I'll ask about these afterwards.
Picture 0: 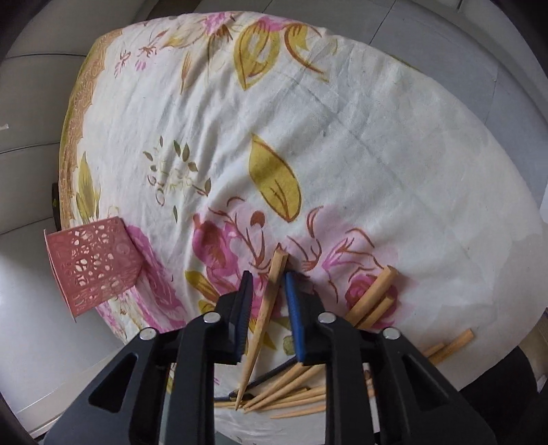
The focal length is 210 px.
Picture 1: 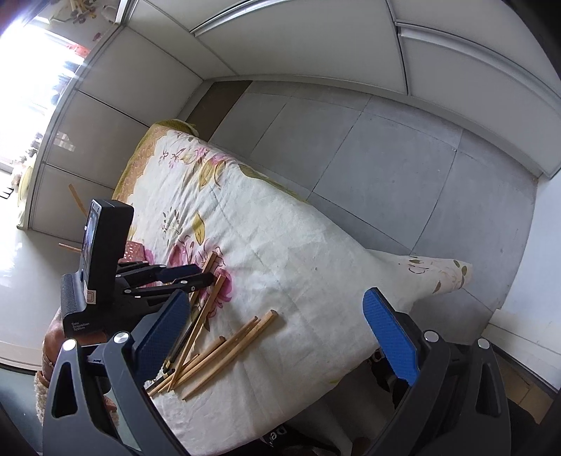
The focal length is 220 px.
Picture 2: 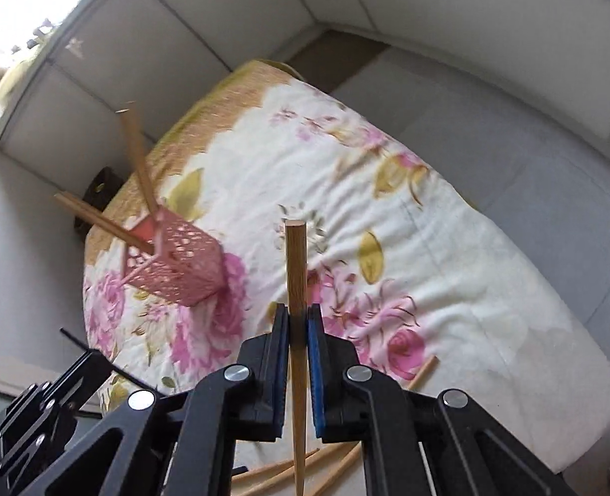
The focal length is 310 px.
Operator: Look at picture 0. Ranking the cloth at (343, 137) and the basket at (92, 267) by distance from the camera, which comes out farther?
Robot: the basket
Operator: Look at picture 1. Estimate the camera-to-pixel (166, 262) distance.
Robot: 321 mm
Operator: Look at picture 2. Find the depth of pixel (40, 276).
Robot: 648 mm
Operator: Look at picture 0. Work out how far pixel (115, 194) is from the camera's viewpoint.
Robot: 198 mm
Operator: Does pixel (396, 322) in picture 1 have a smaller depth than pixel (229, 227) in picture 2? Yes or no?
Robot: yes
